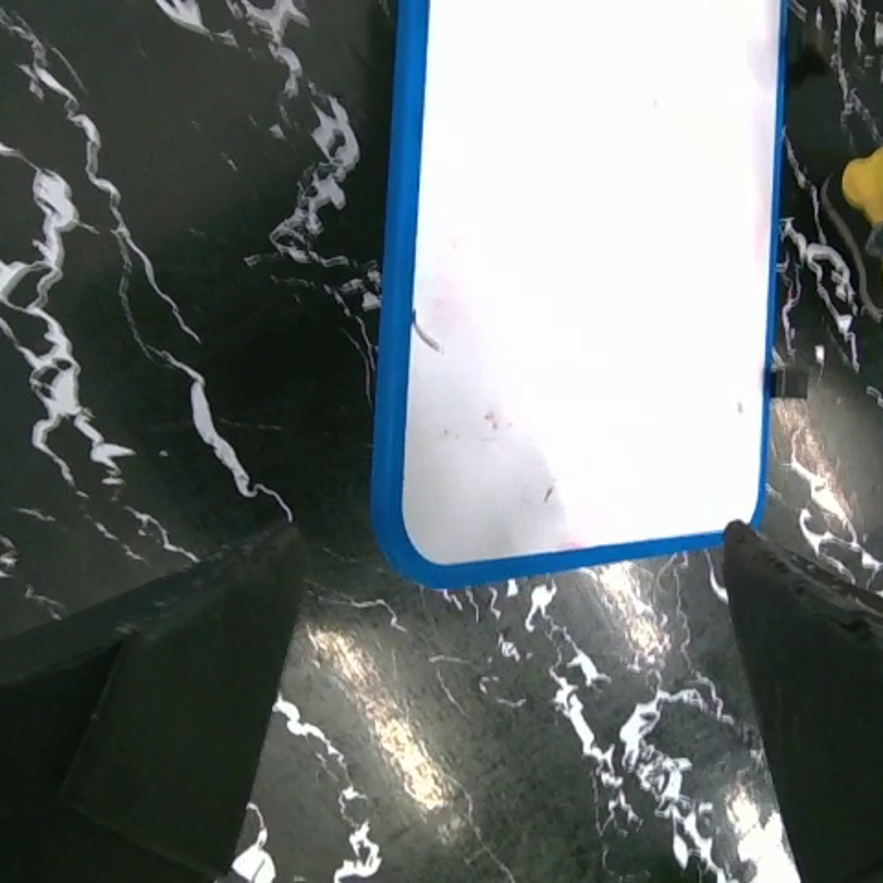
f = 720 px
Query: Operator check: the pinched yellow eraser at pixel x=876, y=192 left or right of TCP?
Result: right
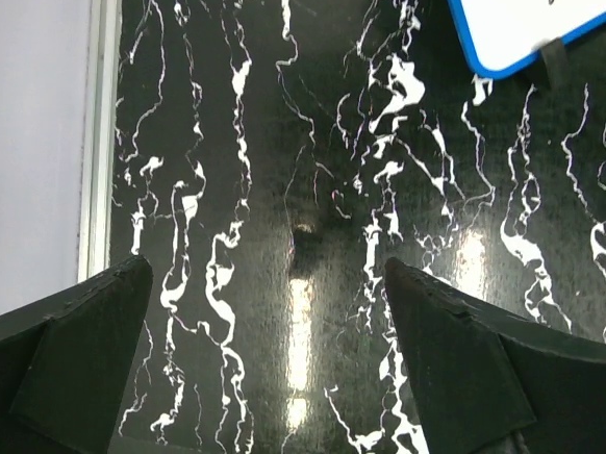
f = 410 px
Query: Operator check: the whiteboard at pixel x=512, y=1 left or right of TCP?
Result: right
